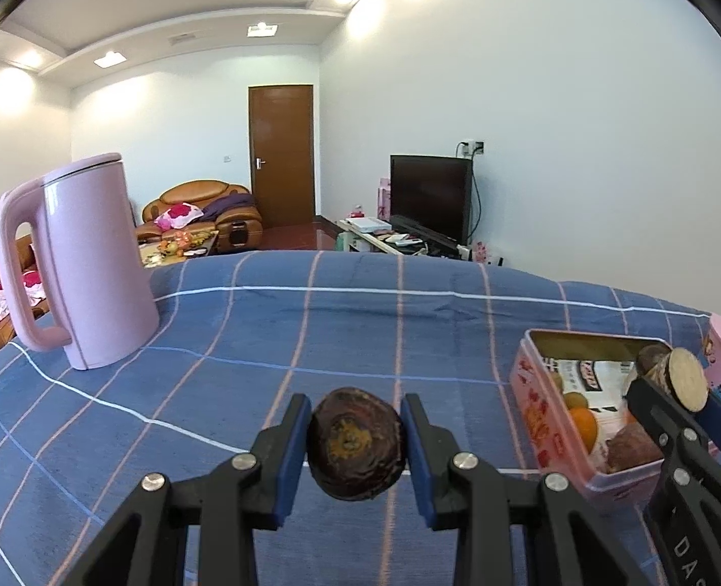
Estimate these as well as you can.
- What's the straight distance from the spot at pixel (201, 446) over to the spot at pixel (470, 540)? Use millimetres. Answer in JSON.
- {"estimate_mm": 188}
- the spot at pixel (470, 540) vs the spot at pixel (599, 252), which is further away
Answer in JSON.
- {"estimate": "spot at pixel (599, 252)"}
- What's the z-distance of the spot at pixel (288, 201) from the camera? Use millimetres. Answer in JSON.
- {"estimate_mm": 4103}
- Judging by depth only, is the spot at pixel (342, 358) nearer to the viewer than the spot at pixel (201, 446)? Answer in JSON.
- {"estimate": false}
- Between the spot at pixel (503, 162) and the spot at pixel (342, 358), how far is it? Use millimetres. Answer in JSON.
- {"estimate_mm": 1448}
